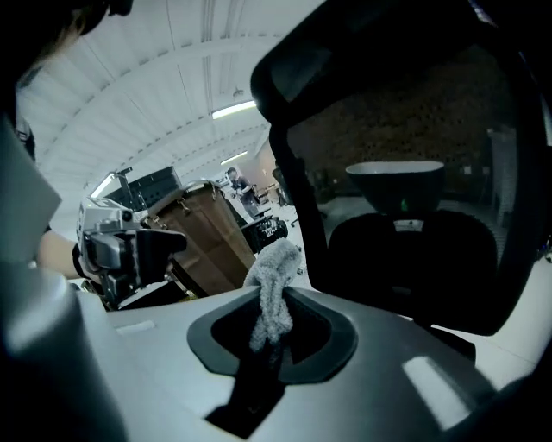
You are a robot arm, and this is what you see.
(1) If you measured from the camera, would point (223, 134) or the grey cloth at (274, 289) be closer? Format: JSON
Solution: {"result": "grey cloth at (274, 289)"}
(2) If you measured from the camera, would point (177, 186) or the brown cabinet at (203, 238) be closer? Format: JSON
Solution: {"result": "brown cabinet at (203, 238)"}
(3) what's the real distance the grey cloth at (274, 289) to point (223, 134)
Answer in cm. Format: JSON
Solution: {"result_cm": 428.1}
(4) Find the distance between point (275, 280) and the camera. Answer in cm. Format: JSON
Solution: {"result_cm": 9.9}
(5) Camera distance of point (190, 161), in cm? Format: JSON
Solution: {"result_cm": 367.5}
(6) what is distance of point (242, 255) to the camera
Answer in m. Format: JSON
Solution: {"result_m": 0.612}
